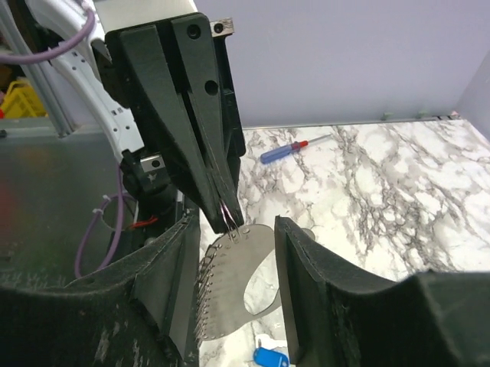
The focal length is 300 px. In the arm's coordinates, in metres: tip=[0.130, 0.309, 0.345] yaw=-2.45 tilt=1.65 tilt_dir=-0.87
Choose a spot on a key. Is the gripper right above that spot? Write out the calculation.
Key: pixel (264, 342)
Where the gripper would land: (235, 243)
Error right in the picture ≈ 0.038 m
Error up in the picture ≈ 0.046 m, after correcting for the viewing angle (in raw pixels, the point is below the landing spot)
Picture right, in the arm's axes = (cos(yaw), sin(yaw)) = (cos(-2.45), sin(-2.45)) = (-0.770, -0.638)
Picture up, in the arm's axes = (-sin(yaw), cos(yaw)) = (0.638, -0.770)
Move = error right * picture right + error up * picture up = 0.038 * (-0.770, -0.638) + 0.046 * (0.638, -0.770) = (0.000, -0.060) m
New position = tip + move = (0.130, 0.309) + (0.000, -0.060) = (0.130, 0.249) m
Length of the move = sqrt(0.000^2 + (-0.060)^2) = 0.060 m
Lined up (within 0.02 m)? 0.060 >= 0.02, so no
